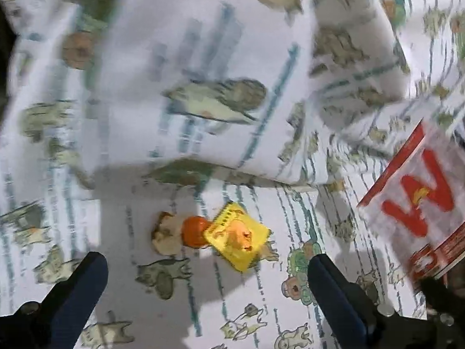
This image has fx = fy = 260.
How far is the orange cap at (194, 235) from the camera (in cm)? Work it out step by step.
True span ≈ 3.2 cm
Edge pixels: (194, 248), (196, 216)
Apparent span = √((196 - 194)² + (248 - 216)²) = 32 px
Distance from the camera = focal length · true span / apparent span = 260 · 3.2 / 32 = 26.0 cm
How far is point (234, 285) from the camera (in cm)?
24.0
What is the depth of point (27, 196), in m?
0.188
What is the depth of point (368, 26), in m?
0.110
